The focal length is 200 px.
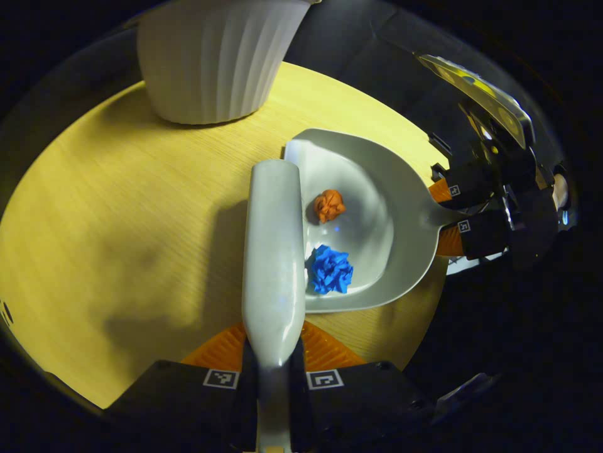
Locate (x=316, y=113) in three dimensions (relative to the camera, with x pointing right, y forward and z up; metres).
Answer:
(0.031, 0.275, 0.203)

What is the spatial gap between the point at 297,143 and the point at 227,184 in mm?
97

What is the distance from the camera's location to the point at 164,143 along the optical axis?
0.18 m

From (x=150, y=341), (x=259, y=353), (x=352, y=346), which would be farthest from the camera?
(x=352, y=346)

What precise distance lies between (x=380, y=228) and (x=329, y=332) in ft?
0.47

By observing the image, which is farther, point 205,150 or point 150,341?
point 205,150

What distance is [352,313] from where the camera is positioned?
19.3cm

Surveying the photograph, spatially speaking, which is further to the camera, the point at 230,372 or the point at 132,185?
the point at 132,185

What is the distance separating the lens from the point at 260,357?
0.09 meters

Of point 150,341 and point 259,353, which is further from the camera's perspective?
point 150,341

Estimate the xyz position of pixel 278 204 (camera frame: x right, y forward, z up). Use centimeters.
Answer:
(-1.4, 12.4, 1.5)

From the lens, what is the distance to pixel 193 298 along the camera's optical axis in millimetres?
147

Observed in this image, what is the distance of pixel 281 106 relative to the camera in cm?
26.0

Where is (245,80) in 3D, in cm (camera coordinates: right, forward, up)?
(-4.8, 14.9, 17.0)

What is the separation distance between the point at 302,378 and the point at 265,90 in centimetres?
30.5

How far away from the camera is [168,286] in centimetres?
14.2

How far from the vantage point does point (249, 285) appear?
0.10 metres

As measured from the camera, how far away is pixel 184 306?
142 millimetres

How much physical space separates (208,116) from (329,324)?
0.978 feet

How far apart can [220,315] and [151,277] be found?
7.6 cm

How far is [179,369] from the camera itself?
55mm

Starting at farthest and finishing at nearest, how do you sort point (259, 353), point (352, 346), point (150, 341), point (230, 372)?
point (352, 346)
point (150, 341)
point (259, 353)
point (230, 372)

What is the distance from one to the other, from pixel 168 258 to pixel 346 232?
0.18 metres
